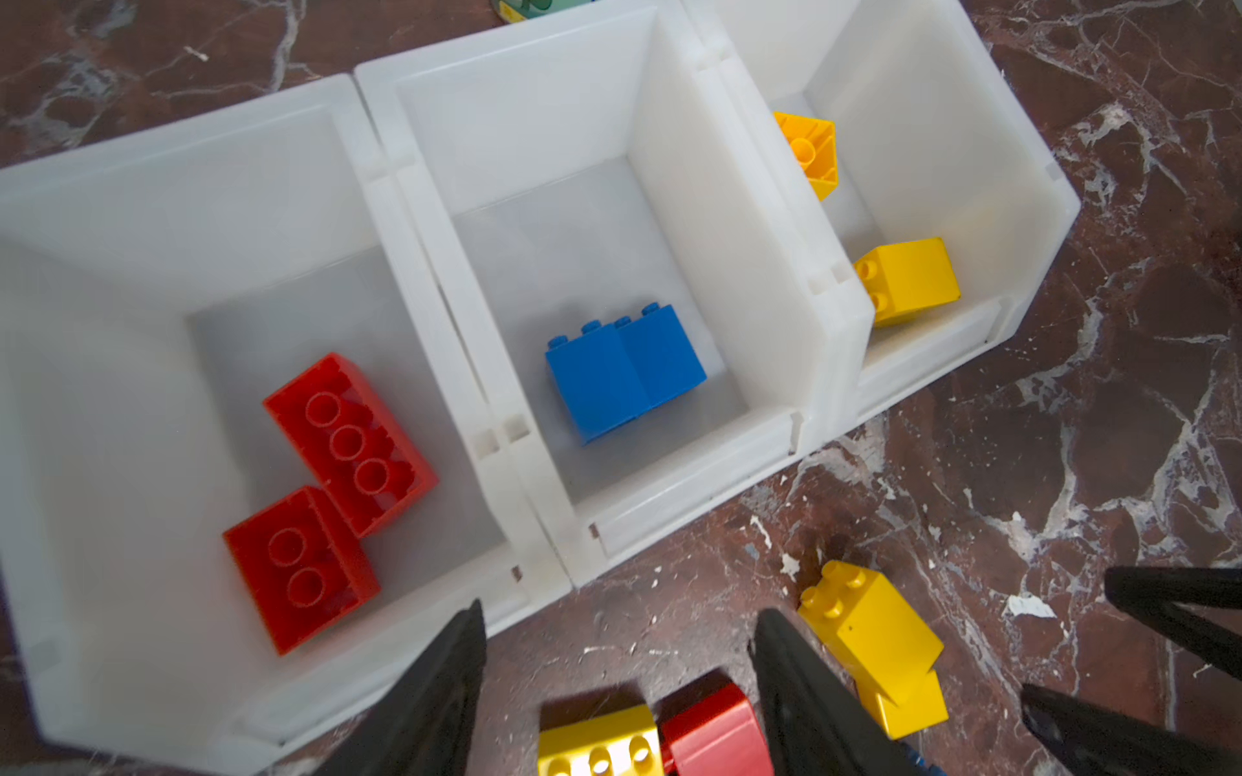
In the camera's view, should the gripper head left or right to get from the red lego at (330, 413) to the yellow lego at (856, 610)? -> Right.
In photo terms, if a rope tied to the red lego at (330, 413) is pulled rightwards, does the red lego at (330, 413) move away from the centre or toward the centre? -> Toward the centre.
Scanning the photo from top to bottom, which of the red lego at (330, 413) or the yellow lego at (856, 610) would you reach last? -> The yellow lego.
